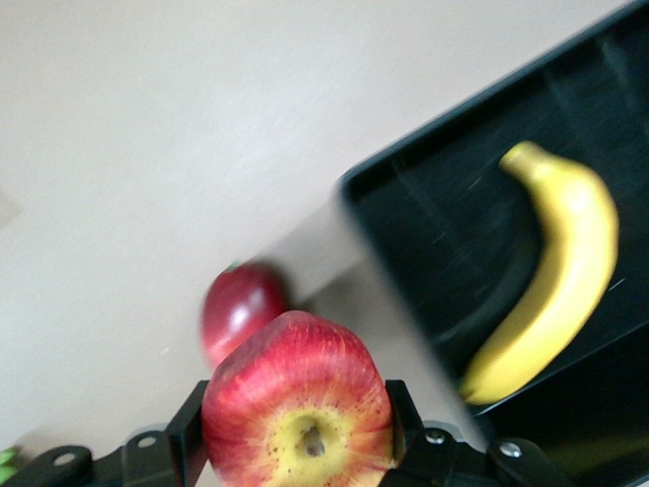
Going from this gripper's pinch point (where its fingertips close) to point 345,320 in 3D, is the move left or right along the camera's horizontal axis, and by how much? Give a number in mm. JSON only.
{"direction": "right", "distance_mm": 24}

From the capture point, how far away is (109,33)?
0.267 metres

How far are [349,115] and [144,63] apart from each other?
5.80 inches

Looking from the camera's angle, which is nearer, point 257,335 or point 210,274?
point 257,335

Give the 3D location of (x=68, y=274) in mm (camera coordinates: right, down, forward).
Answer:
(-195, 20, 292)

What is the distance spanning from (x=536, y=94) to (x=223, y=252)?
258 millimetres

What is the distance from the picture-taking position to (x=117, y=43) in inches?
10.56

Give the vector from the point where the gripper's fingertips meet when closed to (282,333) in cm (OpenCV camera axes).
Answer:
(-0.5, -3.3, -2.8)

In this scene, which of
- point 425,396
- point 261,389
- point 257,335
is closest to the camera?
point 261,389

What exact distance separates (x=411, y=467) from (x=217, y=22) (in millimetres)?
288

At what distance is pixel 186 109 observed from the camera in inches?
10.92

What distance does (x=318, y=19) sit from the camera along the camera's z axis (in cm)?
27.1

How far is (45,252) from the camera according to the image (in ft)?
0.948

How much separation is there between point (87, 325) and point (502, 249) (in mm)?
325

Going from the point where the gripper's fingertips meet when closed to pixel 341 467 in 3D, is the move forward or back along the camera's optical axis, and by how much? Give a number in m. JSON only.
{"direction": "back", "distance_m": 0.040}

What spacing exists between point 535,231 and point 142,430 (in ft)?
1.149

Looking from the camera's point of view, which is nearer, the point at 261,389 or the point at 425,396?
the point at 261,389

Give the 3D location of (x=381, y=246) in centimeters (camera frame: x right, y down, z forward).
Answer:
(4.1, -0.1, 29.9)

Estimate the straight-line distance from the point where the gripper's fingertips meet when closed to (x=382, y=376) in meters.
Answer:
0.169

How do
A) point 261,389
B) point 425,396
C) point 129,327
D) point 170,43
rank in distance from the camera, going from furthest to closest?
point 425,396 → point 129,327 → point 170,43 → point 261,389

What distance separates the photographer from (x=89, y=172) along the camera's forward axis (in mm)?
281

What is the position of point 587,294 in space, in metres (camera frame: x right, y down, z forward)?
(0.180, 0.032, 0.270)

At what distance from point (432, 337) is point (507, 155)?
149 mm

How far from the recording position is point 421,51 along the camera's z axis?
0.277m

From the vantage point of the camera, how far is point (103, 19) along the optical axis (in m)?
0.266

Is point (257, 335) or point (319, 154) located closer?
point (257, 335)

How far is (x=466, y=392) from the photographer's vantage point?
11.80 inches
